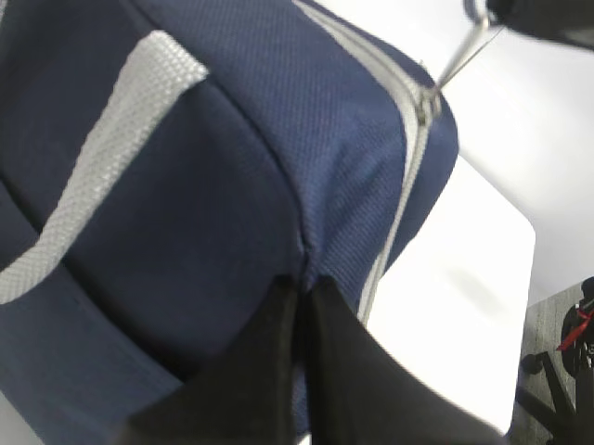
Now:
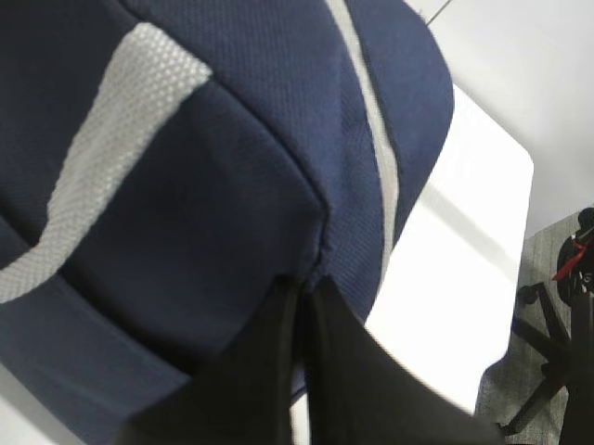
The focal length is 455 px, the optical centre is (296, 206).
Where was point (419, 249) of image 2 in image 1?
[424, 313]
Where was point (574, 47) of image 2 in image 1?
[574, 124]
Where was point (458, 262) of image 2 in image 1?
[462, 328]
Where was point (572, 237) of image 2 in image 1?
[576, 306]
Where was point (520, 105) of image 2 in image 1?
[522, 175]
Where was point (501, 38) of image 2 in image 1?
[503, 112]
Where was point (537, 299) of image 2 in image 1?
[542, 370]
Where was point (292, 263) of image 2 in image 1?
moved
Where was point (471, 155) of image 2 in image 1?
[475, 221]
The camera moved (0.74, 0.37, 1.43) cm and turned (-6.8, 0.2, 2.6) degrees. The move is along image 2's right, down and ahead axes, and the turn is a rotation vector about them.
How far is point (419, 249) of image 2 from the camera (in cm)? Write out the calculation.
Match in image 1: (424, 313)
Lens distortion: small
With the camera's turn undone = (424, 313) rotated by (6.8, -0.2, -2.6) degrees = (423, 252)
Shift in x = 423 - 419 = 4 px, too small to triangulate
Estimated depth: about 45.6 cm
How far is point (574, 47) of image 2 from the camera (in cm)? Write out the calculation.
Match in image 1: (574, 124)
Lens distortion: small
With the camera's turn undone = (574, 124) rotated by (6.8, -0.2, -2.6) degrees = (575, 54)
Shift in y = 54 - 47 = 7 px, too small to triangulate
Estimated depth: about 62.4 cm
